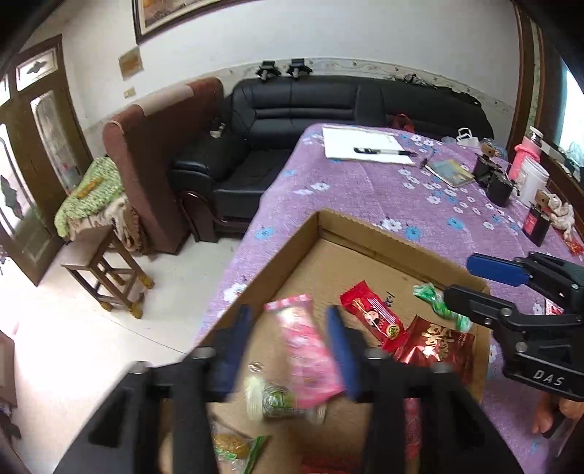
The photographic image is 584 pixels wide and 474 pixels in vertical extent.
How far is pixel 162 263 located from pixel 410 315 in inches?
56.58

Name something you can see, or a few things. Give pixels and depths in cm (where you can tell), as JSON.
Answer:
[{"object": "shallow cardboard box", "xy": [284, 248], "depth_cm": 19.9}, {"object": "green candy", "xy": [438, 302]}, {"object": "wooden stool", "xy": [108, 276]}, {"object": "red foil packet", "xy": [433, 346], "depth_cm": 14.1}, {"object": "blurred pink packet", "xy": [307, 346], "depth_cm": 15.4}, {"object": "long red packet", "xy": [373, 314], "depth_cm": 16.8}]

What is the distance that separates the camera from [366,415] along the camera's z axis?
0.418 feet

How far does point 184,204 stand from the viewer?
1.18 m

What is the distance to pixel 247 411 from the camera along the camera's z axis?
0.14 metres

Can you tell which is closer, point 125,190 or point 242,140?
point 125,190

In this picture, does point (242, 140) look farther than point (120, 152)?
Yes

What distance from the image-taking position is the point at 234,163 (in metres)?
1.16

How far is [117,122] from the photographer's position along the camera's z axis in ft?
2.08

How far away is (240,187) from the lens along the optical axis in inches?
40.85

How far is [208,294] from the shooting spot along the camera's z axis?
3.684ft

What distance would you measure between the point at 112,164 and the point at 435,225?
7.783ft

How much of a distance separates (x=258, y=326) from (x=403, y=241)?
0.513ft

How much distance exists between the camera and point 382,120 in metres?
1.07

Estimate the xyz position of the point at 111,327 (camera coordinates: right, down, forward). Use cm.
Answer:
(-106.7, 45.5, 97.9)

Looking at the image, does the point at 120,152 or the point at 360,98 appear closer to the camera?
the point at 120,152

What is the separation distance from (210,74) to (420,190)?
1.77 meters

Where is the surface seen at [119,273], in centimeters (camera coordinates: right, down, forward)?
(-104.1, 13.6, 109.3)
